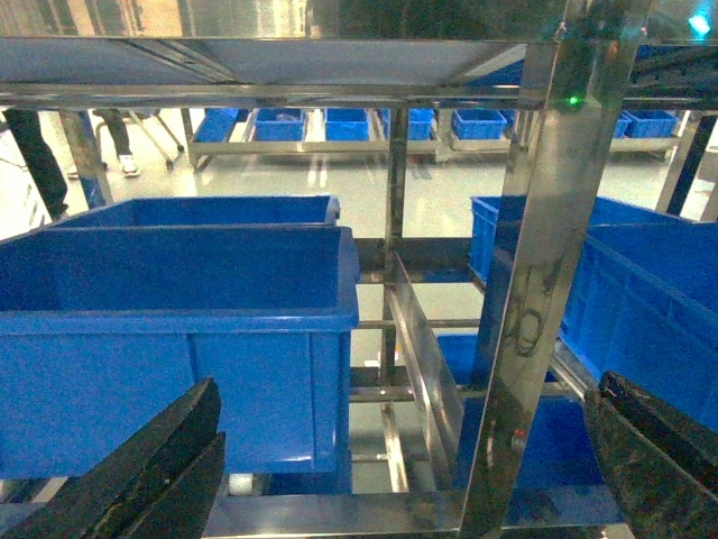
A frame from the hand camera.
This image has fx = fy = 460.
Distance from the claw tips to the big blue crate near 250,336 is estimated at 30 centimetres.
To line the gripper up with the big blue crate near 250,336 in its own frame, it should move 10 centimetres left and 16 centimetres down.
